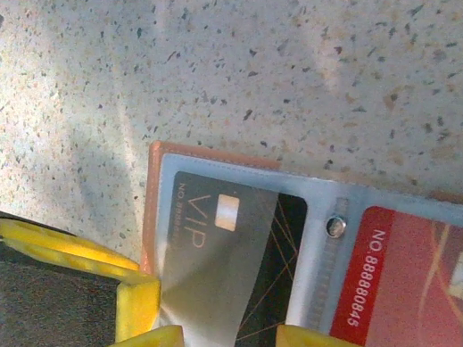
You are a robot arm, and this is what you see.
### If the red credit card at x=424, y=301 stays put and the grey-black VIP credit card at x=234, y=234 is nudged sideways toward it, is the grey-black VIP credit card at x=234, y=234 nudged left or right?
right

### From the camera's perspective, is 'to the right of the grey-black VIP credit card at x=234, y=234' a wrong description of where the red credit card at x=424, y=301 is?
no

